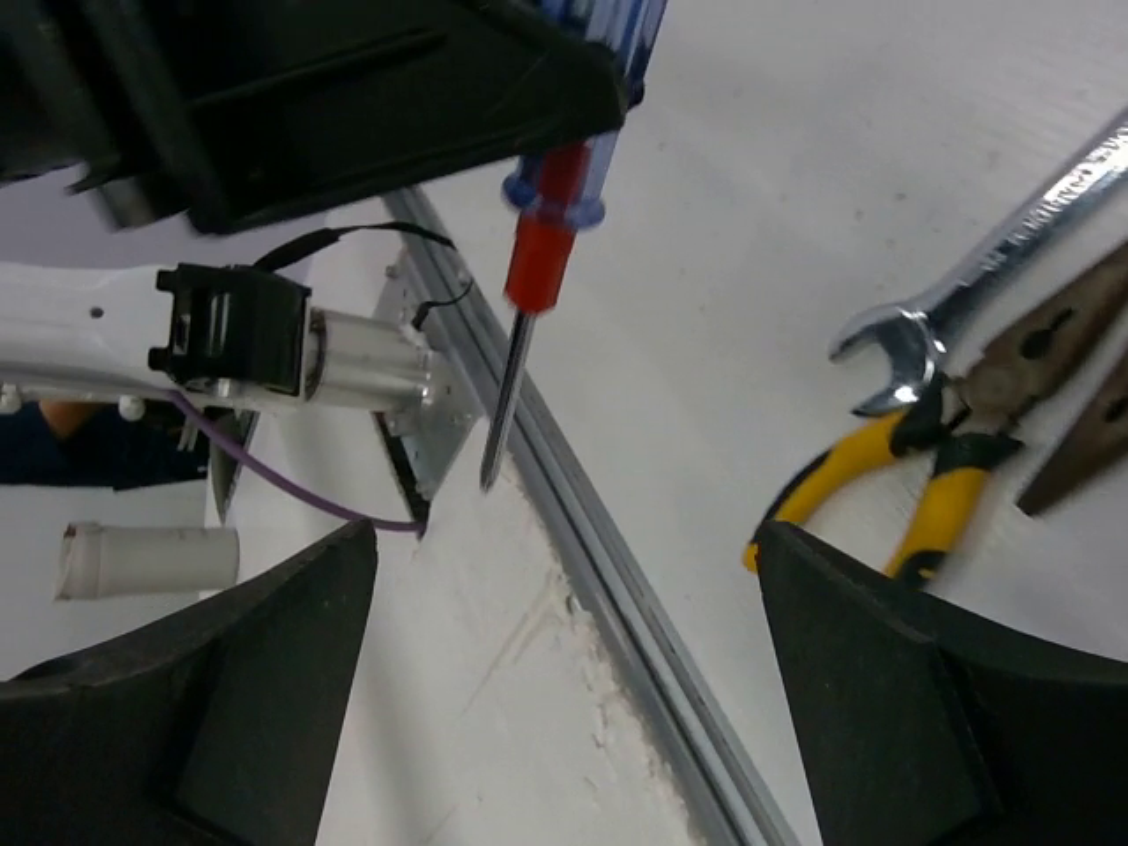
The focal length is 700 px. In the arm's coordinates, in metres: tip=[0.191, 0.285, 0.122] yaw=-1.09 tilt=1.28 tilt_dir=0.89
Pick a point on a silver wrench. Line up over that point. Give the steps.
Silver wrench: pixel (919, 326)
Going straight down, the gripper lands at: (891, 551)
Gap right in the image ≈ 0.022 m
Gap up in the image ≈ 0.071 m
Image right, in the arm's axes = (cos(yaw), sin(yaw)) = (cos(-1.09), sin(-1.09)) = (0.462, -0.887)
Image up, in the arm's axes = (-sin(yaw), cos(yaw)) = (0.887, 0.462)
Move = gap right × image right + gap up × image up = 0.022 × (0.462, -0.887) + 0.071 × (0.887, 0.462) = (0.073, 0.013) m
New position = tip + move = (0.191, 0.285) + (0.073, 0.013) = (0.264, 0.298) m
Distance to move = √(0.073² + 0.013²) = 0.074 m
Already lined up (within 0.02 m)? 0.074 ≥ 0.02, so no
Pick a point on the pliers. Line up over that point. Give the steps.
Pliers: pixel (964, 418)
Going straight down, the gripper lands at: (891, 551)
Gap right in the image ≈ 0.032 m
Gap up in the image ≈ 0.037 m
Image right, in the arm's axes = (cos(yaw), sin(yaw)) = (cos(-1.09), sin(-1.09)) = (0.462, -0.887)
Image up, in the arm's axes = (-sin(yaw), cos(yaw)) = (0.887, 0.462)
Move = gap right × image right + gap up × image up = 0.032 × (0.462, -0.887) + 0.037 × (0.887, 0.462) = (0.048, -0.011) m
New position = tip + move = (0.191, 0.285) + (0.048, -0.011) = (0.239, 0.274) m
Distance to move = √(0.048² + (-0.011)²) = 0.049 m
Already lined up (within 0.02 m)? 0.049 ≥ 0.02, so no
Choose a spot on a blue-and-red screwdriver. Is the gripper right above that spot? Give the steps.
Blue-and-red screwdriver: pixel (554, 189)
Going straight down, the gripper lands at: (891, 551)
Gap right in the image ≈ 0.012 m (as if seen from straight overhead; perspective puts the point's pixel left of the landing spot)
Gap up in the image ≈ 0.074 m
Image right, in the arm's axes = (cos(yaw), sin(yaw)) = (cos(-1.09), sin(-1.09)) = (0.462, -0.887)
Image up, in the arm's axes = (-sin(yaw), cos(yaw)) = (0.887, 0.462)
Move = gap right × image right + gap up × image up = 0.012 × (0.462, -0.887) + 0.074 × (0.887, 0.462) = (0.071, 0.024) m
New position = tip + move = (0.191, 0.285) + (0.071, 0.024) = (0.262, 0.309) m
Distance to move = √(0.071² + 0.024²) = 0.075 m
Lined up (within 0.02 m)? 0.075 ≥ 0.02, so no
